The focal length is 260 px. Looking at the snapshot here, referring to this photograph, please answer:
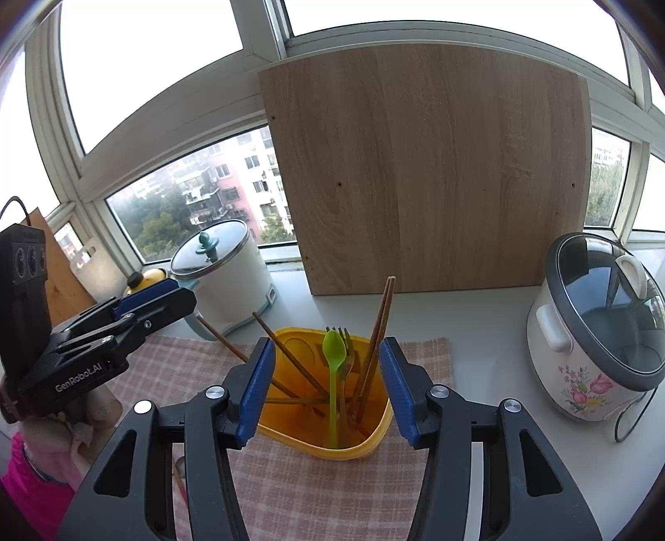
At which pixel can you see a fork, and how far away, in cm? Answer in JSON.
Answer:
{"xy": [344, 337], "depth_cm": 23.7}

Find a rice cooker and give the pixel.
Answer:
(599, 333)

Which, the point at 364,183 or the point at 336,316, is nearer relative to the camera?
the point at 364,183

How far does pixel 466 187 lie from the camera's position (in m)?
0.324

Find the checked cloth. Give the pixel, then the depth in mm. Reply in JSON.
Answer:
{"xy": [290, 490], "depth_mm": 238}

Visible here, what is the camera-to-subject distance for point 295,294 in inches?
20.20

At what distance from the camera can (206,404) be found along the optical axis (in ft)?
0.229

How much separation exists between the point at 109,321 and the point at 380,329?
22.6 cm

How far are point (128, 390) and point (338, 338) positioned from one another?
50.2cm

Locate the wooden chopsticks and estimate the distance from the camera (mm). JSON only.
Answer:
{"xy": [377, 326], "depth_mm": 214}

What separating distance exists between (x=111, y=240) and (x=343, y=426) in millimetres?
854

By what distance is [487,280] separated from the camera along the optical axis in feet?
1.318

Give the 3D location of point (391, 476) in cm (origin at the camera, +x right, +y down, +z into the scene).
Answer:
(7.7, 23.9, 23.2)

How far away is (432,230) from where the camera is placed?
375 mm

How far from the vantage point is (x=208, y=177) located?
0.510 meters

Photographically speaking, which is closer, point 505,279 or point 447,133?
point 447,133

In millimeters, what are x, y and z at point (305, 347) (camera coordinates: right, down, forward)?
(-25, 78, 276)

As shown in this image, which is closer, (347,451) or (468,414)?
(468,414)

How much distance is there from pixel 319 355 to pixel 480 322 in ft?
0.906

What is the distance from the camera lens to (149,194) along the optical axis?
0.551 metres

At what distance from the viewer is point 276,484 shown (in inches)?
9.69

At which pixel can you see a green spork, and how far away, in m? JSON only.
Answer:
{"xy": [332, 357], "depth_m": 0.246}
